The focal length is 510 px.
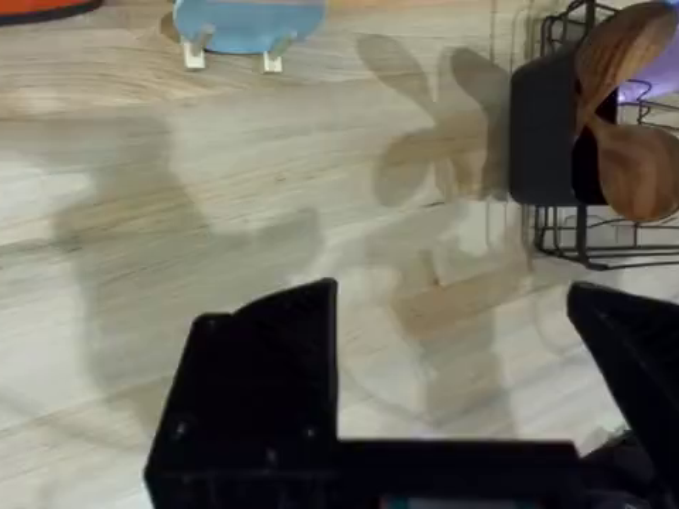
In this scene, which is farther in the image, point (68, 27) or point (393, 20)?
point (393, 20)

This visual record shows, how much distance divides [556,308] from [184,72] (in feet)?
1.678

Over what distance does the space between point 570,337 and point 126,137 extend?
22.43 inches

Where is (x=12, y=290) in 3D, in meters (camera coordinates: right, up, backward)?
(-0.253, -0.028, -0.397)

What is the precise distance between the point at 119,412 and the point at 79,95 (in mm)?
263

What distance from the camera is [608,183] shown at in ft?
1.421

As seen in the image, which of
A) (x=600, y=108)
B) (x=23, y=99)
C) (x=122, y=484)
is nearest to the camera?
(x=23, y=99)

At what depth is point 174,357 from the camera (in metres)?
0.454

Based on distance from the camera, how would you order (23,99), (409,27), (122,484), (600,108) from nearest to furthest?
(23,99) < (122,484) < (600,108) < (409,27)

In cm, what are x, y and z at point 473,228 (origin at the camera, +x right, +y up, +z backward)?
(15.3, 3.0, -58.9)

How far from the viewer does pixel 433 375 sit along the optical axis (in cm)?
57.6

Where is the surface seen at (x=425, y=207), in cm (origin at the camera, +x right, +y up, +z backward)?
(9.3, 5.1, -56.0)

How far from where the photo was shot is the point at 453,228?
57.7cm

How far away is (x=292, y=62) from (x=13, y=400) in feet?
1.222

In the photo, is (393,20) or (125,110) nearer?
(125,110)

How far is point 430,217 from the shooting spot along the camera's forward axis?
0.563 metres

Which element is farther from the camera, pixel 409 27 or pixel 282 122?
pixel 409 27

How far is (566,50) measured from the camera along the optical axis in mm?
480

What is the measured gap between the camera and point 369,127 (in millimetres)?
526

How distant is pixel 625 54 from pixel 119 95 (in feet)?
1.353

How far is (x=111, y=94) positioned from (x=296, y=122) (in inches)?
6.36

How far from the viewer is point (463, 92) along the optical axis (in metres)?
0.574

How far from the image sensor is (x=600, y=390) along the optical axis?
2.280ft
